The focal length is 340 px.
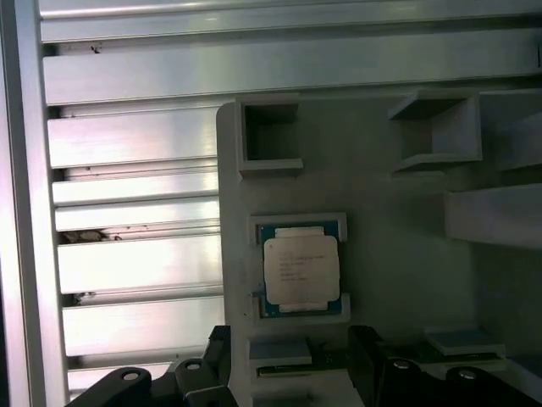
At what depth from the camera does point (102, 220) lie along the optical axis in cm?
21.2

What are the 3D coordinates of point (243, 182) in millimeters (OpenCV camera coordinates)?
(-16, -16, 207)

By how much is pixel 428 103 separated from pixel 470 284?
0.382 feet

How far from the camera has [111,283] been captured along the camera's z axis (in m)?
0.212

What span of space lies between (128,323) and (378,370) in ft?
0.530

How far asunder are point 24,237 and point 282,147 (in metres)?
0.172

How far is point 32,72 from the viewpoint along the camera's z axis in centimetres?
20.9

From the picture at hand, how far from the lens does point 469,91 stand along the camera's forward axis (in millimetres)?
172

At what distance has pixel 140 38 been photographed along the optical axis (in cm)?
21.2

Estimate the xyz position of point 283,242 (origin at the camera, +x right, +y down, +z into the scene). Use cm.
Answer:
(0.8, 1.9, 19.3)

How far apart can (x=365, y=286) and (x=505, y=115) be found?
0.458 ft

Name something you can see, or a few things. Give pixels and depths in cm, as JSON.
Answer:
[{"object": "cpu", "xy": [301, 270], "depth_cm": 19.3}]

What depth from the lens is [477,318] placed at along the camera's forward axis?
8.32 inches

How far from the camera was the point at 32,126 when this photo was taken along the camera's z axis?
0.209m

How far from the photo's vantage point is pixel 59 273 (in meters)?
0.210
